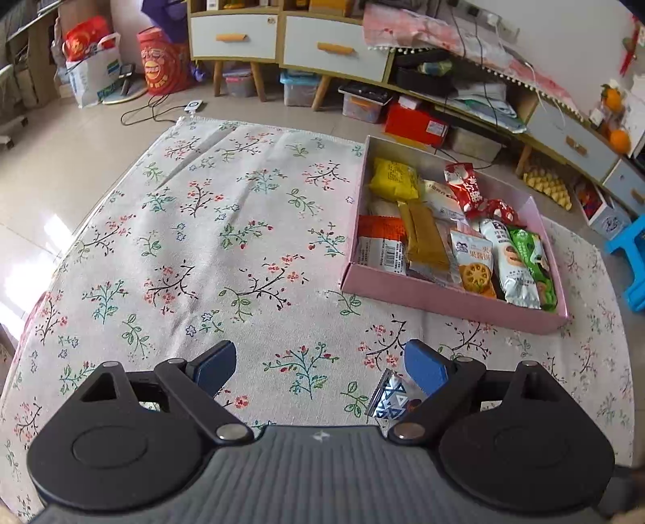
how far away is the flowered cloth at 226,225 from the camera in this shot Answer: ~271 mm
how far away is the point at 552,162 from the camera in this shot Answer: ~982 mm
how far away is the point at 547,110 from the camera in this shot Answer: ~658 mm
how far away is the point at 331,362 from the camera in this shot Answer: ~217 mm
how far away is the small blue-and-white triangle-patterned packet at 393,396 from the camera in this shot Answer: ~195 mm
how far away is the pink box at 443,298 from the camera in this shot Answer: ~230 mm
